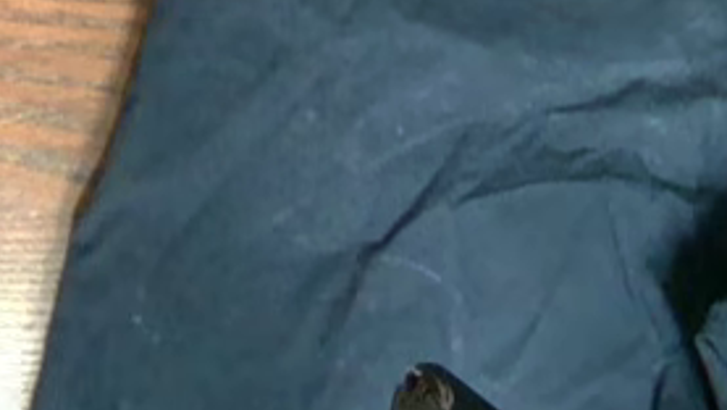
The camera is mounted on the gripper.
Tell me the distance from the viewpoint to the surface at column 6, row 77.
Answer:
Close to 262 mm.
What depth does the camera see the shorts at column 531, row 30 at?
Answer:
Somewhere near 324 mm.
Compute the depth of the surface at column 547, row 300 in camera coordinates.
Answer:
That's 341 mm.
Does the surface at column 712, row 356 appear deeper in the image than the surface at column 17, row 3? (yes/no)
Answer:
yes
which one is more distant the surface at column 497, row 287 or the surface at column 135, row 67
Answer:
Looks like the surface at column 497, row 287.
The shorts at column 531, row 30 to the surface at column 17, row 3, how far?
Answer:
It's about 184 mm.
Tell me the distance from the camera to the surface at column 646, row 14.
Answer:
The camera is 339 mm from the surface at column 646, row 14.
